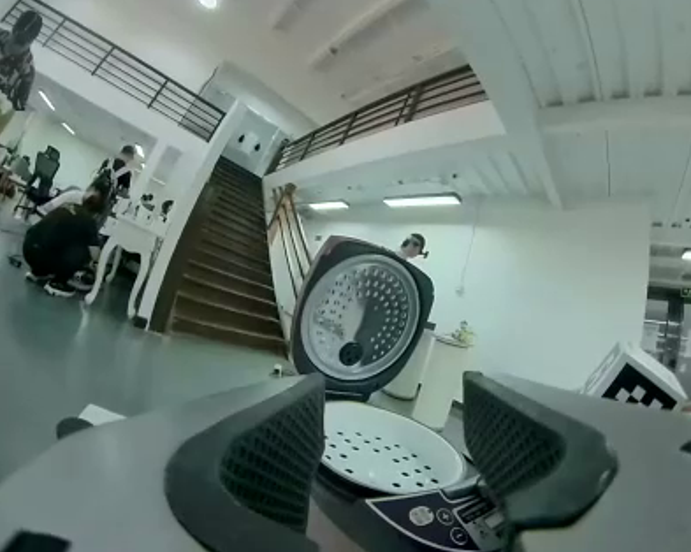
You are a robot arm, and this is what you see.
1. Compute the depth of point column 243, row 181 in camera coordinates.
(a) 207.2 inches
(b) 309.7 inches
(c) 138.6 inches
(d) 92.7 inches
a
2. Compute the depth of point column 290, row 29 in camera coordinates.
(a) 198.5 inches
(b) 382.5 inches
a
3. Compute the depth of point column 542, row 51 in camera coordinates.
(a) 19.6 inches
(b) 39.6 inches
b
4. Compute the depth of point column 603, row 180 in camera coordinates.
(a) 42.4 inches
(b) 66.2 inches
b
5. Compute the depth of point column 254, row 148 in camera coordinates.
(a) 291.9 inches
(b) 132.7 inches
a
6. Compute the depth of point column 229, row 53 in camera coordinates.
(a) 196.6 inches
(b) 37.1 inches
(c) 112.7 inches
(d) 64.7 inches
a
